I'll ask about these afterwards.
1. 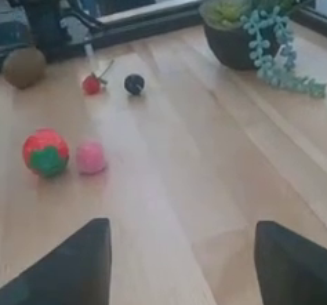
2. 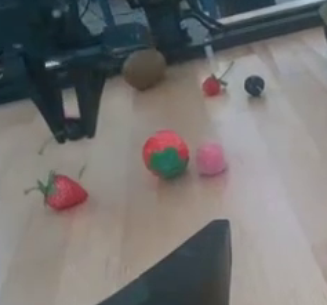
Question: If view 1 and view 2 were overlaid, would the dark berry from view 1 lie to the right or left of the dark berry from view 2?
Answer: left

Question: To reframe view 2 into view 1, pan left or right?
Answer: right

